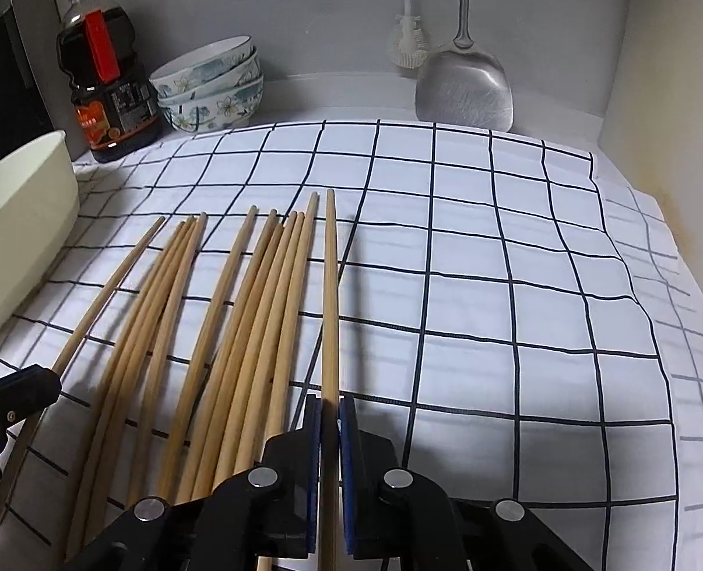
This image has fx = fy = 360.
(1) Which sits further from the lens, the surface at (x=194, y=332) or the surface at (x=399, y=182)?
Solution: The surface at (x=399, y=182) is deeper.
(2) The surface at (x=544, y=154) is how far from the camera?
Solution: Depth: 10.0 inches.
(3) Nearer to camera: the surface at (x=41, y=156), or the surface at (x=87, y=531)?
Solution: The surface at (x=87, y=531) is closer.
(4) Depth estimate for the surface at (x=565, y=272), please.
Solution: It's about 7.5 inches away.
